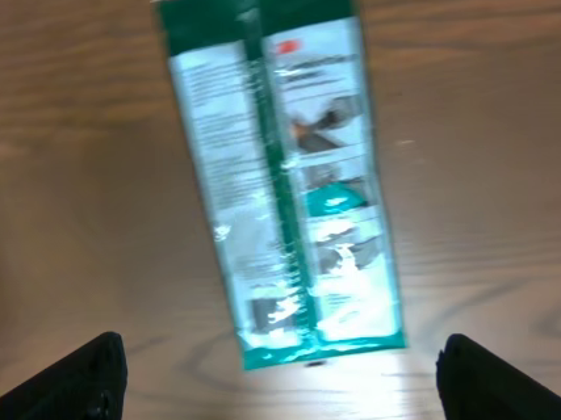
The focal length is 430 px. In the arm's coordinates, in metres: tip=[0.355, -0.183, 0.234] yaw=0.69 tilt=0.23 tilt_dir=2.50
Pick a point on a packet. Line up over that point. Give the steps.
Packet: at (263, 33)
Spot straight below the gripper: (295, 181)
Offset right in the picture ≈ -0.023 m
Offset up in the picture ≈ 0.104 m
Picture right, in the arm's axes = (cos(yaw), sin(yaw)) = (cos(0.69), sin(0.69)) = (0.771, 0.637)
Picture up, in the arm's axes = (-sin(yaw), cos(yaw)) = (-0.637, 0.771)
Move = offset right × picture right + offset up × picture up = -0.023 × (0.771, 0.637) + 0.104 × (-0.637, 0.771) = (-0.084, 0.066) m
Goal = tip + move = (0.355, -0.183) + (-0.084, 0.066) = (0.271, -0.117) m
Distance to move = √((-0.084)² + 0.066²) = 0.107 m
Lined up before moving (within 0.02 m)? 0.107 ≥ 0.02, so no
